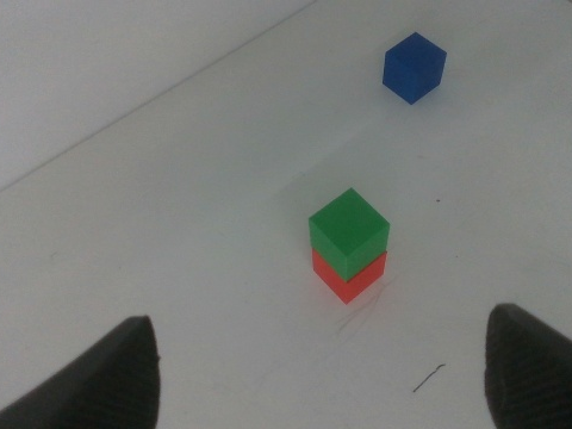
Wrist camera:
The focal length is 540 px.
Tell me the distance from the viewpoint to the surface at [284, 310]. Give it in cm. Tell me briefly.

Somewhere near 53.3 centimetres.

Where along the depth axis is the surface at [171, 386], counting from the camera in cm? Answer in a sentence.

That's 50.5 centimetres.

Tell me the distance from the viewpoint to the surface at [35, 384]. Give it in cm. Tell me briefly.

Maybe 52.5 centimetres.

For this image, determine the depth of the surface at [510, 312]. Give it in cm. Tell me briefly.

Depth: 10.7 centimetres.

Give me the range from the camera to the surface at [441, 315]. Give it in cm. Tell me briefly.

50.8 centimetres from the camera.

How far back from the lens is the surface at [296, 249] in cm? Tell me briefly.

Close to 57.0 centimetres.

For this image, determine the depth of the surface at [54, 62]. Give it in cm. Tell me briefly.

Looks like 58.4 centimetres.

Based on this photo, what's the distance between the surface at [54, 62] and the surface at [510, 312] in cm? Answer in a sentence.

I get 58.6 centimetres.

